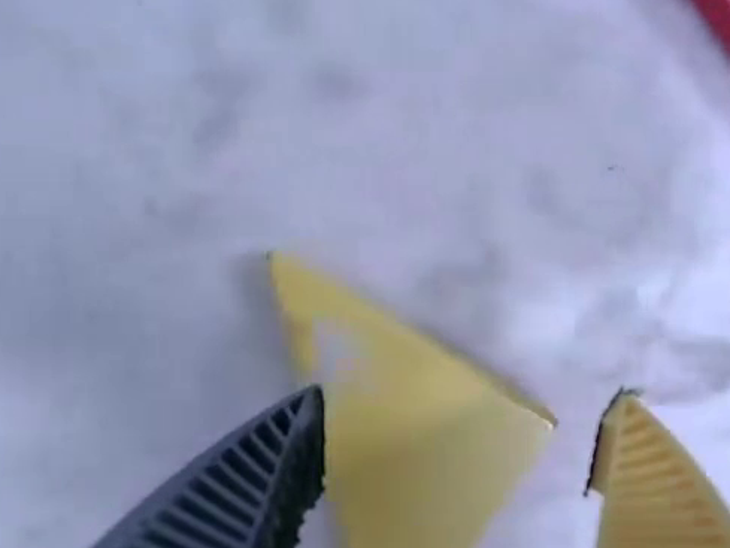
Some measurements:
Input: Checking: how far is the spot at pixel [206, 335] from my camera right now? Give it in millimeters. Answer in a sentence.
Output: Along the camera's viewing axis, the spot at pixel [206, 335] is 131 mm out.
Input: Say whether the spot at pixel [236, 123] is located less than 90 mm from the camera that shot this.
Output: no
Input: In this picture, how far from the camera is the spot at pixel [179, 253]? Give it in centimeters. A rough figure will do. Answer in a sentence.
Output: The distance between the lens and the spot at pixel [179, 253] is 13 cm.
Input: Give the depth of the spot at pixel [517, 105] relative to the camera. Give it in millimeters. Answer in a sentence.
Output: The distance from the camera to the spot at pixel [517, 105] is 125 mm.
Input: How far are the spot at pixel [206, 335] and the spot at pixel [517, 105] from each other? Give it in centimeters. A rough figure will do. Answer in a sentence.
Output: The direct distance between the spot at pixel [206, 335] and the spot at pixel [517, 105] works out to 7 cm.
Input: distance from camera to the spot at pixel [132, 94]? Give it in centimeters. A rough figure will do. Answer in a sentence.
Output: The camera sees the spot at pixel [132, 94] at a depth of 12 cm.
